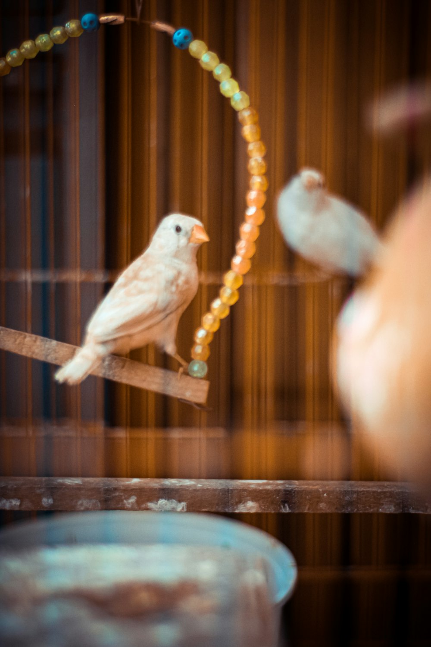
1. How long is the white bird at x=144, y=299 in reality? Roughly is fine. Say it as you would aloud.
ten centimetres
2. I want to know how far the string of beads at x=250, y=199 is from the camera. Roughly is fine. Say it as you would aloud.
thirty-five centimetres
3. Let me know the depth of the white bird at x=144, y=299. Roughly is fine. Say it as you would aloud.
thirty-four centimetres
